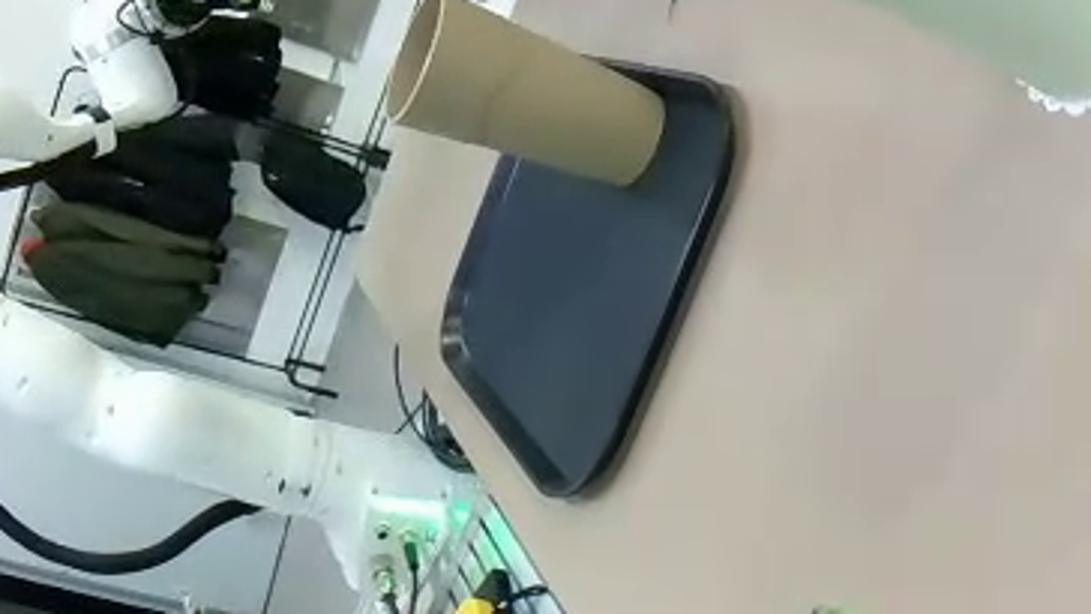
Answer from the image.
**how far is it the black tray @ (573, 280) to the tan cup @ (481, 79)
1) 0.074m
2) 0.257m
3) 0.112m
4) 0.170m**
4) 0.170m

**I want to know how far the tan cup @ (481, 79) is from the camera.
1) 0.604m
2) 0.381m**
1) 0.604m

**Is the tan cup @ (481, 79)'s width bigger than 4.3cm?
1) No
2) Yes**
2) Yes

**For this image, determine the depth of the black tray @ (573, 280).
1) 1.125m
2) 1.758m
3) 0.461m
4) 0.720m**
4) 0.720m

